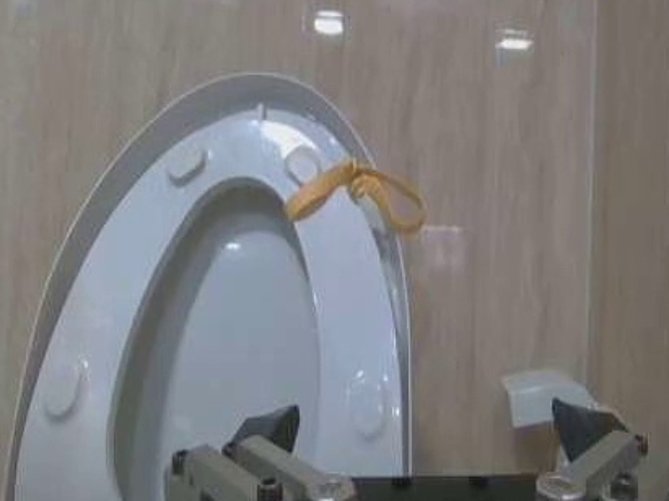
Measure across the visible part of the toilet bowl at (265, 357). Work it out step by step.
Real size: about 37.6 cm
Edges: (28, 357), (407, 357)
Apparent size = 407 - 28 = 379 px
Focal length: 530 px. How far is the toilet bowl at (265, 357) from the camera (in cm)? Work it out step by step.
Depth = focal length * real size / apparent size = 530 * 37.6 / 379 = 52.6 cm
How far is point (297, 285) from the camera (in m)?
0.58
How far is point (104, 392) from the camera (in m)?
0.50
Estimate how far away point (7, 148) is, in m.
0.72
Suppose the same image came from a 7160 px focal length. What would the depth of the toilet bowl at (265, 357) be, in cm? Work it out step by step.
Depth = focal length * real size / apparent size = 7160 * 37.6 / 379 = 710.3 cm
